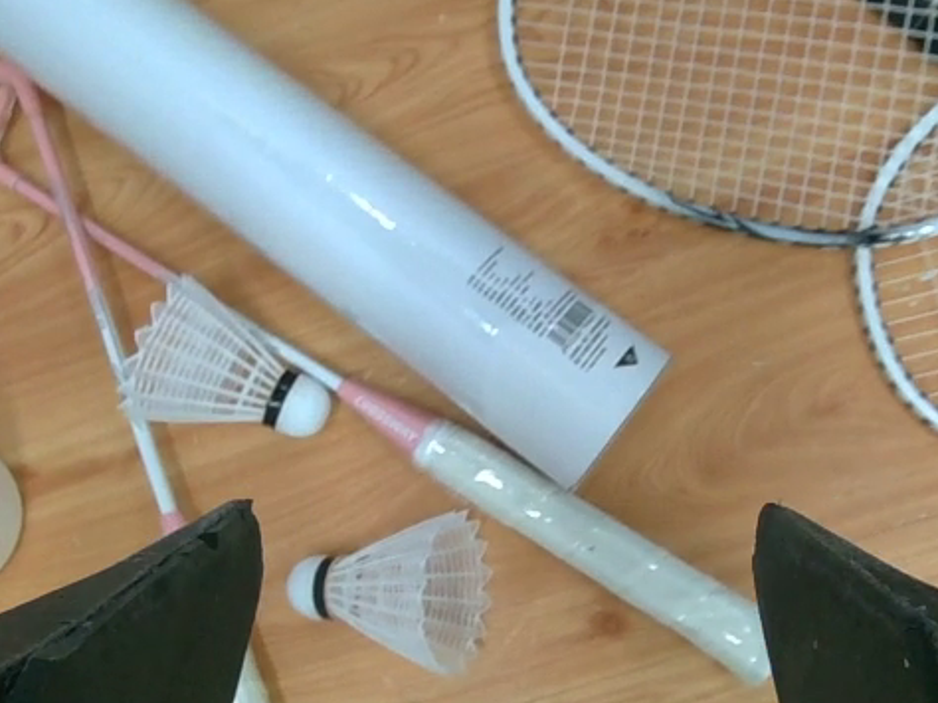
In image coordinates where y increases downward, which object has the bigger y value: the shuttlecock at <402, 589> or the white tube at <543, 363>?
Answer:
the shuttlecock
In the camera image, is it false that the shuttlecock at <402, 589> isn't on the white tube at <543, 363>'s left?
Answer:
yes
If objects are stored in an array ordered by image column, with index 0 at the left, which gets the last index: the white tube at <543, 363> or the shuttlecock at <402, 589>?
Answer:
the white tube
